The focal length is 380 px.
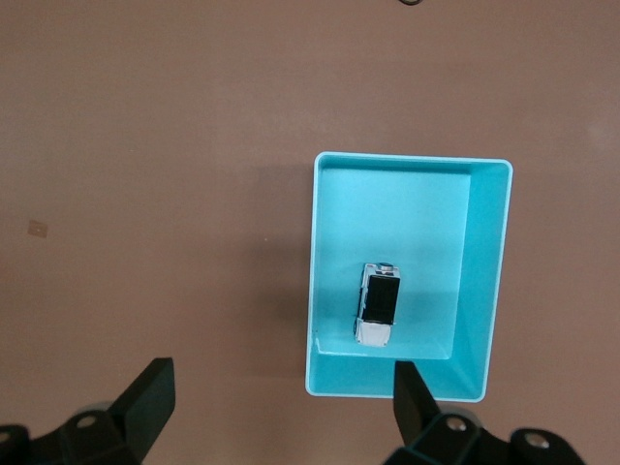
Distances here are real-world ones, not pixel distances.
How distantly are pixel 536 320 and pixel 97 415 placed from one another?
63.3cm

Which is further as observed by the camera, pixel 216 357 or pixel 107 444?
pixel 216 357

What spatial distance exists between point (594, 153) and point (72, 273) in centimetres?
81.3

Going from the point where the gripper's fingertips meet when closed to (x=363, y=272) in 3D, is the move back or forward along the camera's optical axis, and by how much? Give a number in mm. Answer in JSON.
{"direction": "forward", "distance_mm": 409}

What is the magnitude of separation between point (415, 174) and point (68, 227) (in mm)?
534

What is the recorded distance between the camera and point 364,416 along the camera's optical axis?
0.611 metres

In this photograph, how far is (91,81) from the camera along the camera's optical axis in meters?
0.543

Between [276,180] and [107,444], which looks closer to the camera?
[107,444]

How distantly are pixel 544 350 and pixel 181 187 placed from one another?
0.620 m

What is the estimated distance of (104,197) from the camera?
56.6 cm

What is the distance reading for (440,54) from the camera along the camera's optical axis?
530 mm

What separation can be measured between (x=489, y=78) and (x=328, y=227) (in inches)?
12.37

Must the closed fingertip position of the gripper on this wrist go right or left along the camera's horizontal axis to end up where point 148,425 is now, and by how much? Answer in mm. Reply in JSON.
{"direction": "left", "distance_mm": 45}

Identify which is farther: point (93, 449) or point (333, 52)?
point (333, 52)

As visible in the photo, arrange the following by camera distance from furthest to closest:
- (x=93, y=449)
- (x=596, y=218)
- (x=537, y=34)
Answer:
(x=596, y=218) > (x=537, y=34) > (x=93, y=449)

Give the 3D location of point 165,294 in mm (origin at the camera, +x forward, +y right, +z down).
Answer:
(587, -231, 96)

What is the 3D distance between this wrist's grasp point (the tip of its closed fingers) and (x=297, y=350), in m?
0.451

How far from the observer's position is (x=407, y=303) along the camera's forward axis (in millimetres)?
581

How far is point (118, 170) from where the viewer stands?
0.560m

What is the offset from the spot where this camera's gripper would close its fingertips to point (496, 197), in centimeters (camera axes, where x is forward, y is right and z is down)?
(31.4, 24.7, -10.7)

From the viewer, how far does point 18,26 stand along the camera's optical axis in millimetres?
534

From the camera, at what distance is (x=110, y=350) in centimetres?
60.1

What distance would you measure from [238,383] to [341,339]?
18.2cm

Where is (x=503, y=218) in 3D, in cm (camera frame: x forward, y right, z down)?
(46.1, 23.6, -1.9)

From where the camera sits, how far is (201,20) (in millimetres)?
529

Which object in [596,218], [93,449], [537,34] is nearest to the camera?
[93,449]

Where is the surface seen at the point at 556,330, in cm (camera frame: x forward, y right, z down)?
(58.3, 38.3, 15.2)
